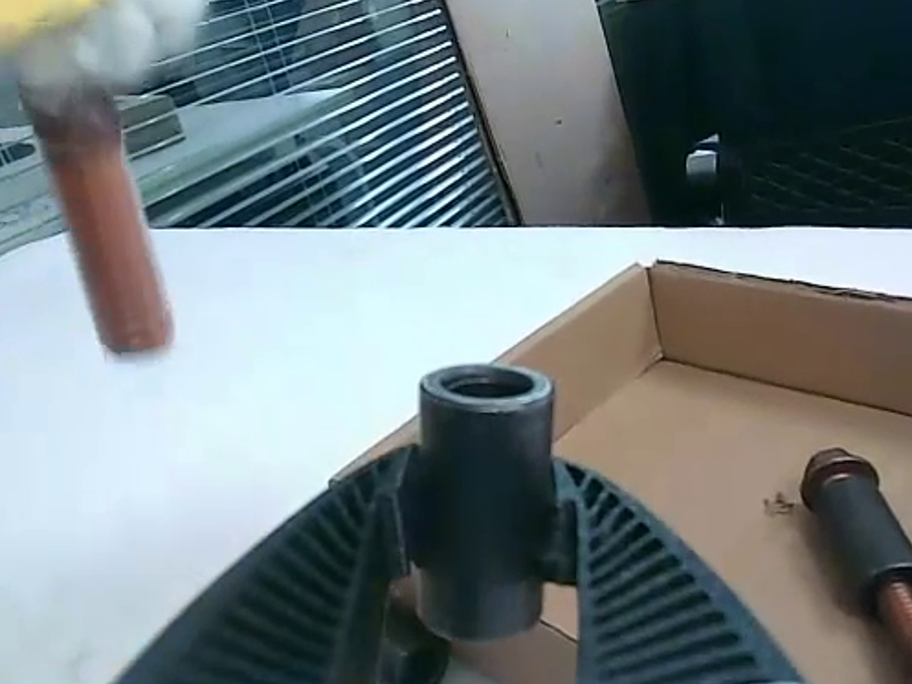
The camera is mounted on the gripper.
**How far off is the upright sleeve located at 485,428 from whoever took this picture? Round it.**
Roughly 4in.

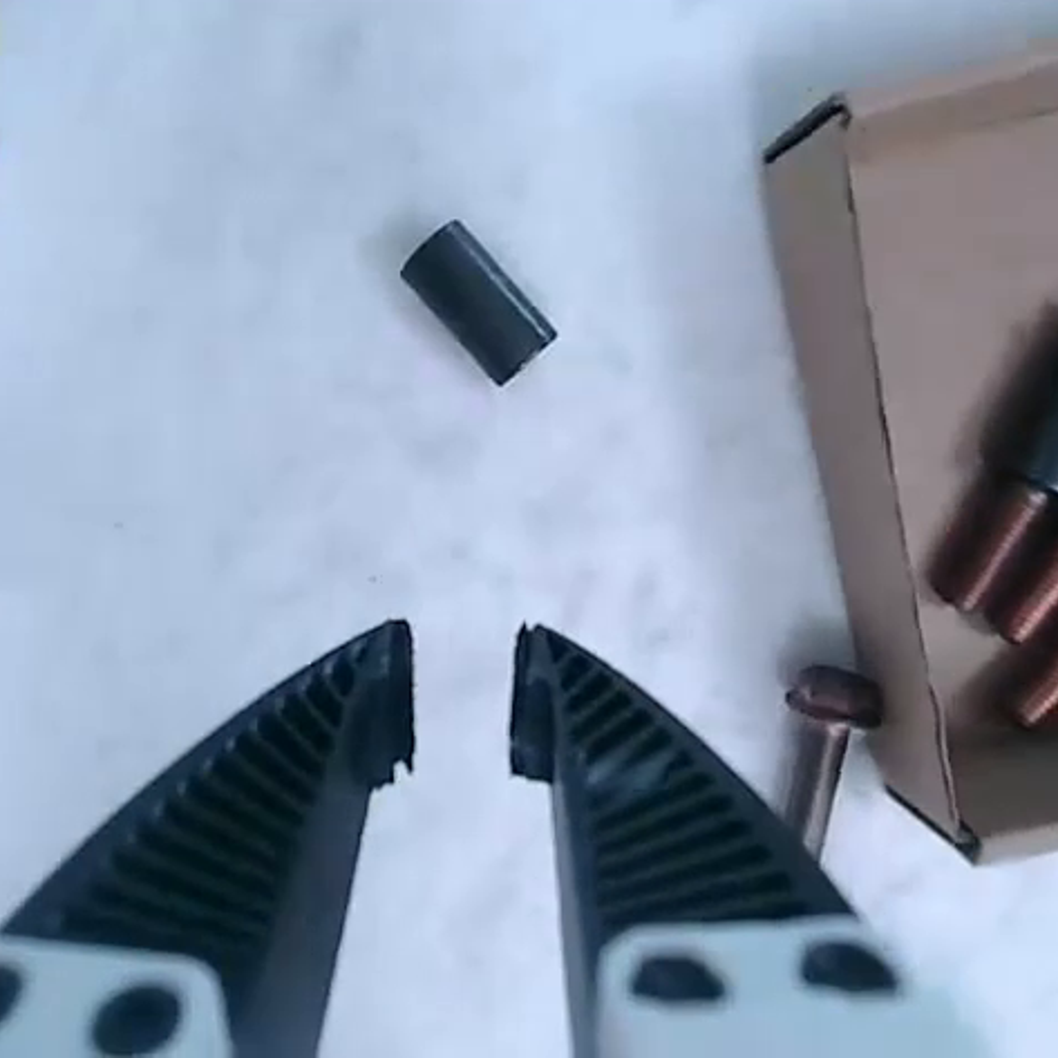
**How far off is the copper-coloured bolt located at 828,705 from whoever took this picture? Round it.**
Roughly 9in.

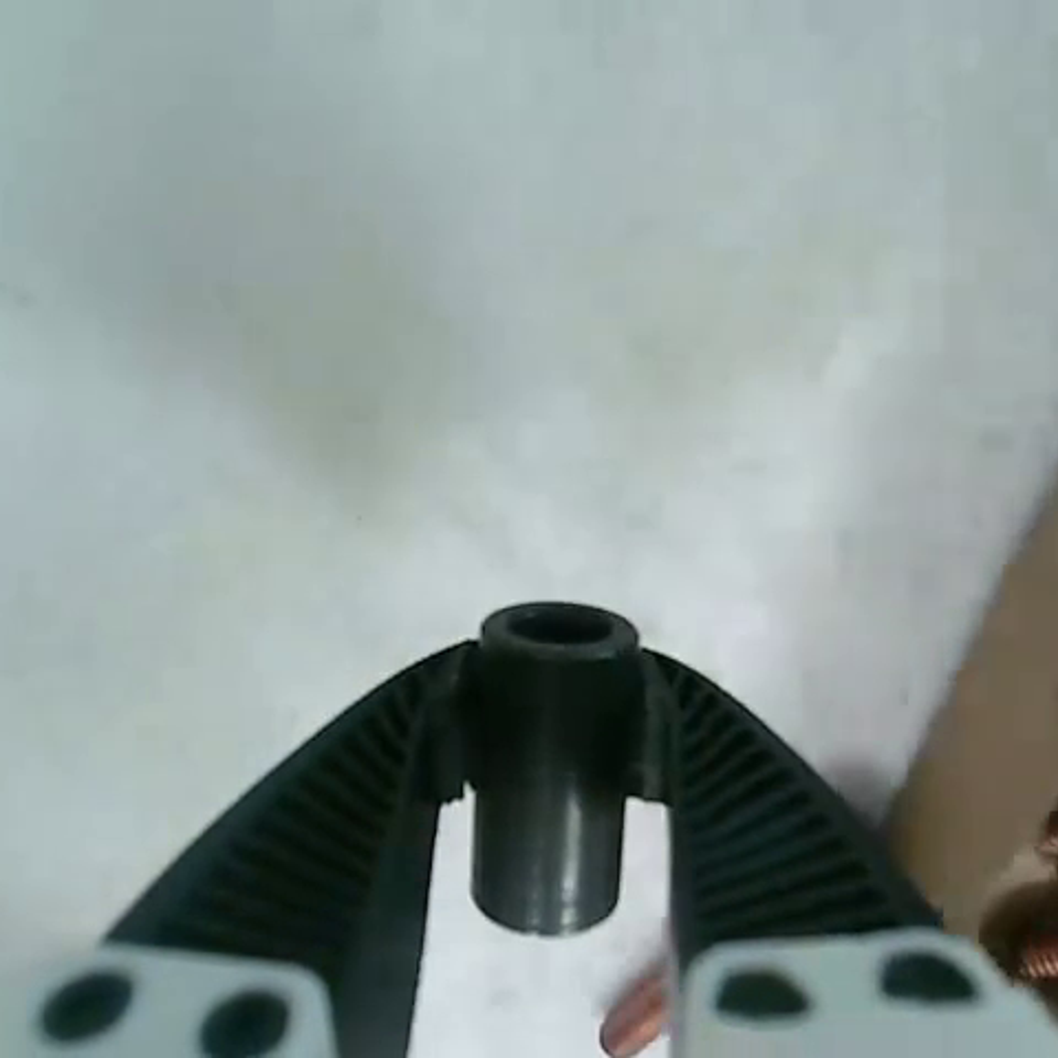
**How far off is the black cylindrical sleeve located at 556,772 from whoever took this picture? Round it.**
Roughly 5in.

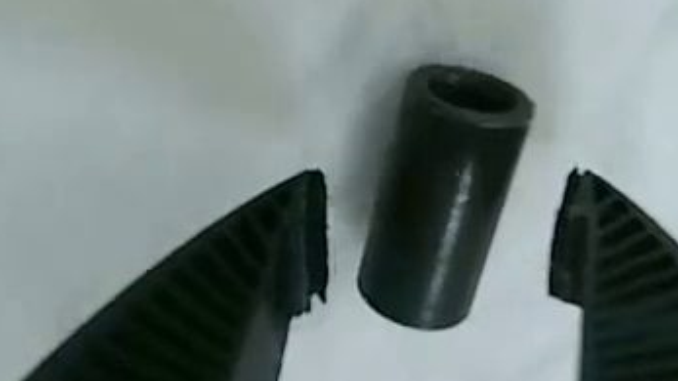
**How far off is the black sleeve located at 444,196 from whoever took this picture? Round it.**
Roughly 5in.

